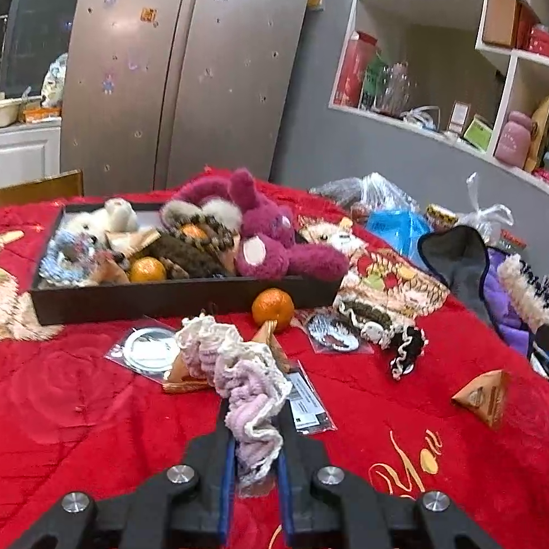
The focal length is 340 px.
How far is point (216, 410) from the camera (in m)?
0.236
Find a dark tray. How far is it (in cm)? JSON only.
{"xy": [175, 297], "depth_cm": 29.9}
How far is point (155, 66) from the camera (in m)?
0.965
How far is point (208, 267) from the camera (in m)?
0.315
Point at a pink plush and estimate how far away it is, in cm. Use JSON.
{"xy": [268, 252], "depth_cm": 32.4}
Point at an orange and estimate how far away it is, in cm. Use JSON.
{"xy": [274, 305], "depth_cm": 31.0}
